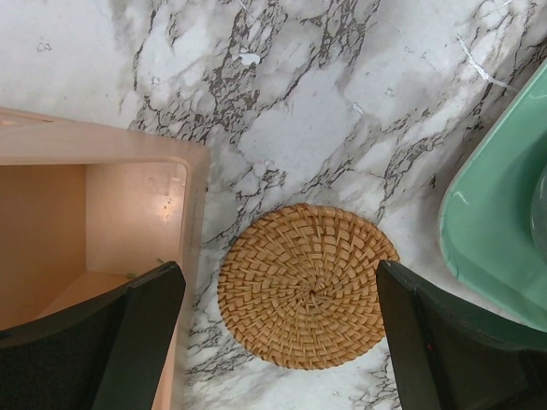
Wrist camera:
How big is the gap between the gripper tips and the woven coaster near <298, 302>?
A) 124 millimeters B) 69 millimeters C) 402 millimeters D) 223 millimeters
B) 69 millimeters
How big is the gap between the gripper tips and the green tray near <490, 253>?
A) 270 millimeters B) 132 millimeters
B) 132 millimeters
